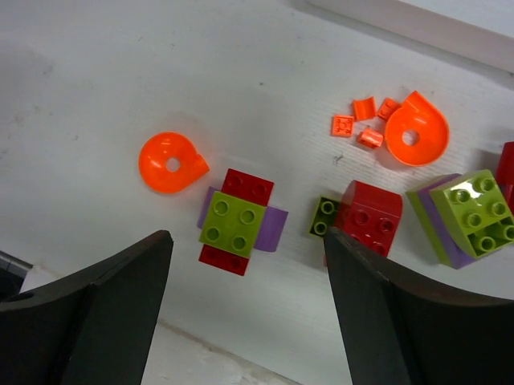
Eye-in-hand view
<question>A tool is carried from the tilted lime green brick at column 470, row 216 straight over to the small lime green brick at column 325, row 216. Does it head right or left in the picture?
A) left
B) right</question>
<answer>A</answer>
<question>To shift a digital zoom from framing the red brick at column 369, row 212 to framing the tilted lime green brick at column 470, row 216, which horizontal direction must the view pan in the image, left or right?
A) left
B) right</question>
<answer>B</answer>
<question>If the gripper visits the red brick at column 369, row 212 and then comes home, is the outward part of the trip rightward as seen from the wrist camera?
A) no
B) yes</question>
<answer>B</answer>
<question>Which direction, right or left, would the small lime green brick at column 325, row 216 travel in this view if relocated to the gripper's other side?
A) right
B) left</question>
<answer>B</answer>
